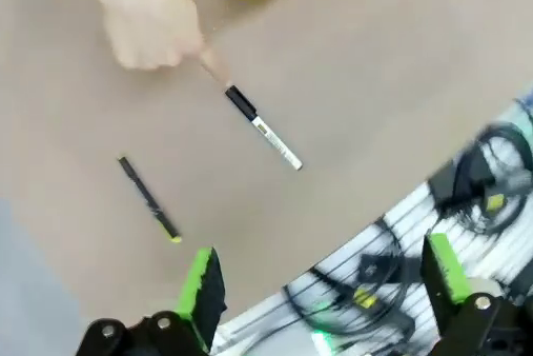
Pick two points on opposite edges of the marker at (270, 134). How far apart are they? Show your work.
Actual span ≈ 13.8 cm
Edge pixels: (228, 88), (300, 167)
Apparent span = √((300 − 228)² + (167 − 88)²) = 107 px
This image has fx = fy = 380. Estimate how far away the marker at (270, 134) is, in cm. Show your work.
Depth = focal length × actual span ÷ apparent span = 380 × 13.8 ÷ 107 = 49.0 cm
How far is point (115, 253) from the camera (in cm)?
45.8
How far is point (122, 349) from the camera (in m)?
0.09
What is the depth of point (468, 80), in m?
0.54
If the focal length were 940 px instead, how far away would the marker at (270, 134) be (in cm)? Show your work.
Depth = focal length × actual span ÷ apparent span = 940 × 13.8 ÷ 107 = 121.2 cm
